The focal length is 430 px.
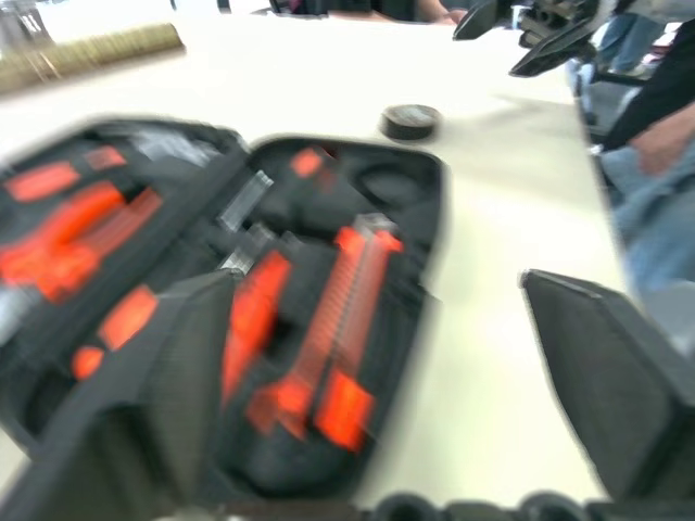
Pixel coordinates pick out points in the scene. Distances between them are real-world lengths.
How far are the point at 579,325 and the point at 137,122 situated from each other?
35.3cm

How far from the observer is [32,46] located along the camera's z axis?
1.647 feet

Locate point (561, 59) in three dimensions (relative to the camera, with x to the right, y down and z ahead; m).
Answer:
(0.197, -0.186, 0.391)

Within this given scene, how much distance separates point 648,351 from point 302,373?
127 mm

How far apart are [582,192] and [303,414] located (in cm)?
26.0

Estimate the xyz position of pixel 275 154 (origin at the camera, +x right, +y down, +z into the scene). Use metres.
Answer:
(-0.051, -0.078, 0.313)

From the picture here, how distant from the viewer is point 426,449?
0.17 meters

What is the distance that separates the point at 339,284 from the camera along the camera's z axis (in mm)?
207

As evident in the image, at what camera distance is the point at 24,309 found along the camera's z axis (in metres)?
0.19

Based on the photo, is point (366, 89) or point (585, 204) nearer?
point (585, 204)

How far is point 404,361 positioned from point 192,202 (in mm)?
156

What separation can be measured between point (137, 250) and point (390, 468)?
15.7 centimetres

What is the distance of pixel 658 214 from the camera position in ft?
2.71

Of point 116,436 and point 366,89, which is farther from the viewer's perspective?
point 366,89

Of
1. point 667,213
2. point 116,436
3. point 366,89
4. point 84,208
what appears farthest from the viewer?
point 667,213

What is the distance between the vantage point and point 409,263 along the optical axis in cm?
21.6

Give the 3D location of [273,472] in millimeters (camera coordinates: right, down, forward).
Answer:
(-25, 72, 146)

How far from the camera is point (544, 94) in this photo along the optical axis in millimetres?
455

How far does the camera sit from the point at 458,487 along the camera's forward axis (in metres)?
0.15

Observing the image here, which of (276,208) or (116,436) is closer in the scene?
(116,436)

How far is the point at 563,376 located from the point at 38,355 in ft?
0.61

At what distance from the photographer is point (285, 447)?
0.15m

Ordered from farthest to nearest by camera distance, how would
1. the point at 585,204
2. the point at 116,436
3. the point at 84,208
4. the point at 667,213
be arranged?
1. the point at 667,213
2. the point at 585,204
3. the point at 84,208
4. the point at 116,436
